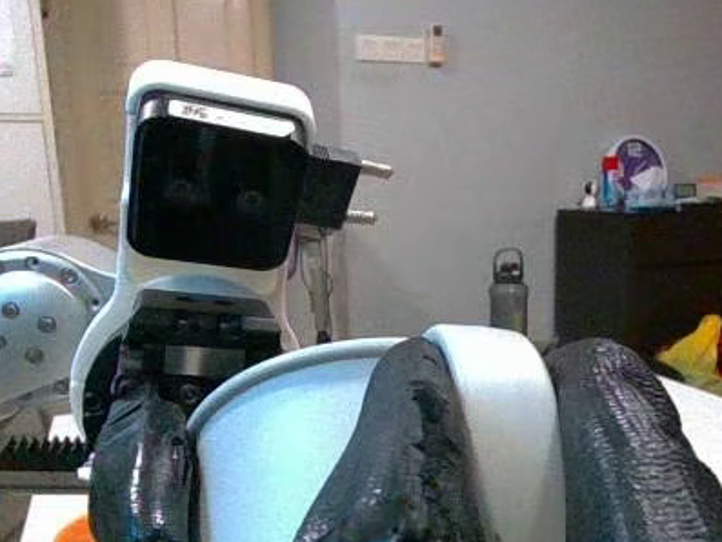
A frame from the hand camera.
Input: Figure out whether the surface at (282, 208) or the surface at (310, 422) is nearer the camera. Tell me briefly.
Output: The surface at (310, 422) is closer.
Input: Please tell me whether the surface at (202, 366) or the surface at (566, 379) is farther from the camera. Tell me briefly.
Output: The more distant is the surface at (202, 366).
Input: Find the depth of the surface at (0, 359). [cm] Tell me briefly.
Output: Estimated at 26.5 cm.
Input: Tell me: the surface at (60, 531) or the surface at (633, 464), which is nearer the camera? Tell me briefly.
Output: The surface at (633, 464) is closest.
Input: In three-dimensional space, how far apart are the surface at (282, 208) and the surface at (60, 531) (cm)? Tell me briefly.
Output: Approximately 45.1 cm.
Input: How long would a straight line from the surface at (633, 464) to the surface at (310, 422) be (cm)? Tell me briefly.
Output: About 5.4 cm apart.
